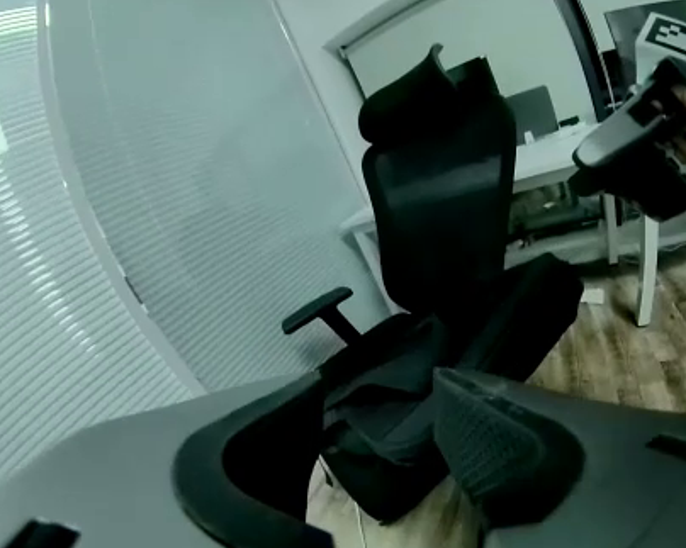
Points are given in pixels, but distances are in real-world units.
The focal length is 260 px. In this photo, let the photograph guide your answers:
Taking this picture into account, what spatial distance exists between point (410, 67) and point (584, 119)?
1.17 meters

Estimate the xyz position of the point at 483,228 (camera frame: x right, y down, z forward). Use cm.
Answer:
(30.5, -9.7, 50.2)

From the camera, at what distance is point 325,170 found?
130.5 cm

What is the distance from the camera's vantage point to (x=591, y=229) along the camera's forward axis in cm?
127.8

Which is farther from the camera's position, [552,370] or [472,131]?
[552,370]

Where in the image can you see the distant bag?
(396, 387)

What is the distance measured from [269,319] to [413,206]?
66.0 centimetres

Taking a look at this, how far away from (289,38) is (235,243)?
1312 millimetres

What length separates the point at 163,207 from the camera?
72.1 centimetres

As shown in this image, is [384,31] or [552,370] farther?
[384,31]

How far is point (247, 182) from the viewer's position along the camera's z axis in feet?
3.13

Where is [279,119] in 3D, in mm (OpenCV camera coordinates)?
(-324, -730, 1102)

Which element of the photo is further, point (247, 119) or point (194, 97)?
point (247, 119)

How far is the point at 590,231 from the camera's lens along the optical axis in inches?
50.03

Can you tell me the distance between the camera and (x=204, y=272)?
31.74 inches

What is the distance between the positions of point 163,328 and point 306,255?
630mm

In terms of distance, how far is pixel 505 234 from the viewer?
46.8 cm

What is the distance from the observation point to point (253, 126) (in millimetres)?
993
